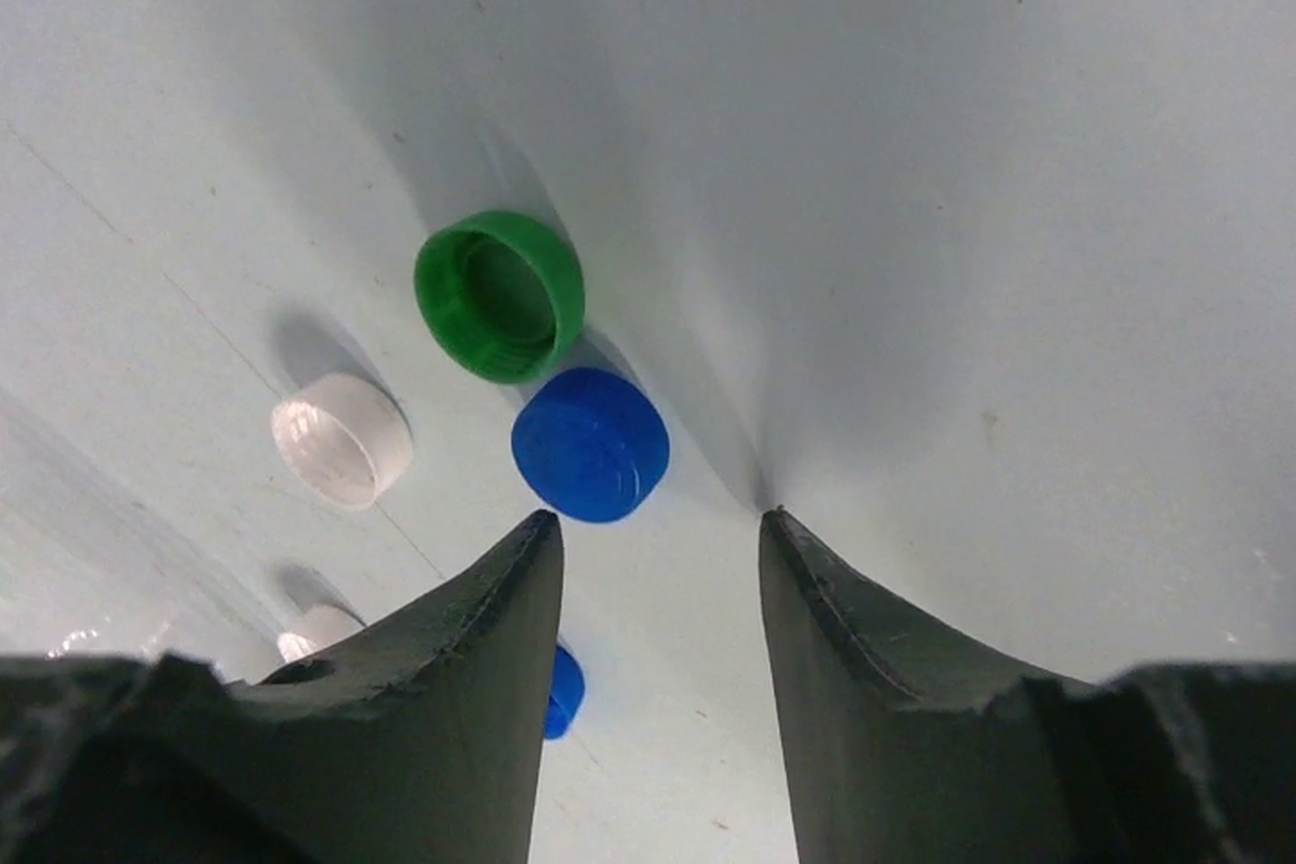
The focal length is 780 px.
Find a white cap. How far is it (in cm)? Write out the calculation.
Location: (339, 427)
Edge pixels: (299, 392), (389, 482)
Apparent span = sqrt((389 - 299)**2 + (482 - 392)**2) = 127 px
Physical span ~ 2.9 cm
Depth = focal length * physical span / apparent span = 780 * 2.9 / 127 = 17.8 cm
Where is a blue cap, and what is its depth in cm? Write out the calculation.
Location: (589, 431)
Edge pixels: (538, 392), (643, 498)
Apparent span = sqrt((643 - 538)**2 + (498 - 392)**2) = 149 px
Physical span ~ 2.8 cm
Depth = focal length * physical span / apparent span = 780 * 2.8 / 149 = 14.7 cm
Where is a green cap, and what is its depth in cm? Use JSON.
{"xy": [499, 270], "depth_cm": 14.3}
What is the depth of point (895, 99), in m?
0.102
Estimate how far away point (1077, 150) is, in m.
0.097
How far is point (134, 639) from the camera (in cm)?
35.8
